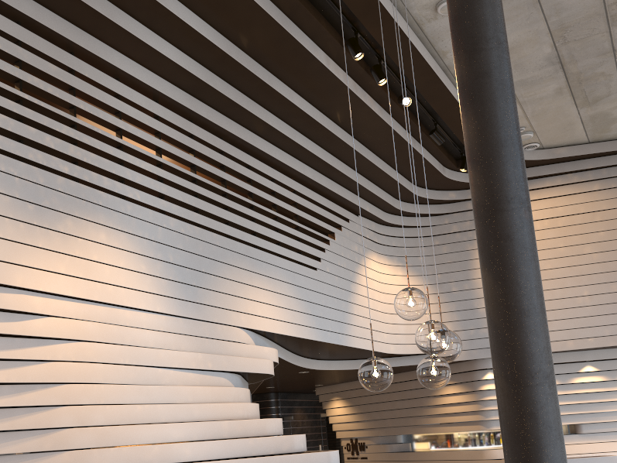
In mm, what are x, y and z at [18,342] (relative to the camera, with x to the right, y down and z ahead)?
(-2269, 859, 5152)

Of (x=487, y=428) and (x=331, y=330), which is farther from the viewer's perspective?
(x=487, y=428)

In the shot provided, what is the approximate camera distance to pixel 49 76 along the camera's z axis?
20.0 ft

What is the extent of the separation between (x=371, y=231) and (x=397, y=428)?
15.4 feet

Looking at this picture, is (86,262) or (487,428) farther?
(487,428)

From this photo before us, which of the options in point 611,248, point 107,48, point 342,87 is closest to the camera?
point 107,48

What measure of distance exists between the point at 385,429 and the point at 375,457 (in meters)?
0.76

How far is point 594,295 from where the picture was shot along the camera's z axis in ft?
38.9

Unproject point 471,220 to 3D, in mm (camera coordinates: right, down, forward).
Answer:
(2950, -183, 12756)

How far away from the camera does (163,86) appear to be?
7.34 metres

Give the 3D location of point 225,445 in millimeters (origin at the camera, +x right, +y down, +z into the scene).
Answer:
(-758, 1964, 6075)

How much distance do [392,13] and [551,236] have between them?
617 centimetres

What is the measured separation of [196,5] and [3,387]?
13.2 ft

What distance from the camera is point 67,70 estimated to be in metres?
6.37

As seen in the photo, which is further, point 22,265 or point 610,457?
point 610,457

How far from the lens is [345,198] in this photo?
11004mm

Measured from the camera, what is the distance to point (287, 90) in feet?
27.9

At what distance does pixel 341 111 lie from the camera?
30.6 feet

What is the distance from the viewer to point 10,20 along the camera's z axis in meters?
5.81

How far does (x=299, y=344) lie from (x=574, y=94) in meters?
5.33

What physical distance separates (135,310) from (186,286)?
0.85 metres

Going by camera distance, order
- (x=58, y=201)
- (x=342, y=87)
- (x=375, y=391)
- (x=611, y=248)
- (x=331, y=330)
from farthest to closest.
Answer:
1. (x=611, y=248)
2. (x=331, y=330)
3. (x=342, y=87)
4. (x=58, y=201)
5. (x=375, y=391)

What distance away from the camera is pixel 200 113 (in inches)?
308
